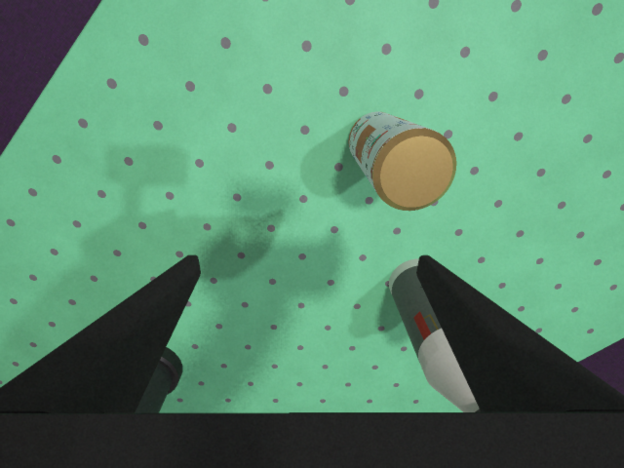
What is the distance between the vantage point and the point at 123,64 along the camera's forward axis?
0.287m

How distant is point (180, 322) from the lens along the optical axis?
1.357ft

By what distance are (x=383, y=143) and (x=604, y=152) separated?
0.954ft

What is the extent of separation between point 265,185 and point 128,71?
16.0cm

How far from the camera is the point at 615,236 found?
0.370 m

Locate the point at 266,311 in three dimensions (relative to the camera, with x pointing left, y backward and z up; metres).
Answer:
(0.058, -0.408, -0.100)

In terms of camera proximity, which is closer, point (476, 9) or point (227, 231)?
point (476, 9)

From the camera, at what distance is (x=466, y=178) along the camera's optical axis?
13.29 inches

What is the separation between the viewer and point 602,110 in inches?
12.22

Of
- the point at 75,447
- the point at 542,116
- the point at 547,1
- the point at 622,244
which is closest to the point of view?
the point at 75,447

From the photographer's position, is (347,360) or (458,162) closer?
(458,162)

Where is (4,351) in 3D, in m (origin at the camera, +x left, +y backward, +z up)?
(0.417, -0.430, -0.159)

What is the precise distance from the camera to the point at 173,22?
27.4cm

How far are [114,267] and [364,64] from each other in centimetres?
35.4

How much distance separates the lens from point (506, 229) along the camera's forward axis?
364mm

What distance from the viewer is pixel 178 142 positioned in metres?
0.317

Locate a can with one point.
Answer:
(403, 160)

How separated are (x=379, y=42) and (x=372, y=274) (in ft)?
0.801
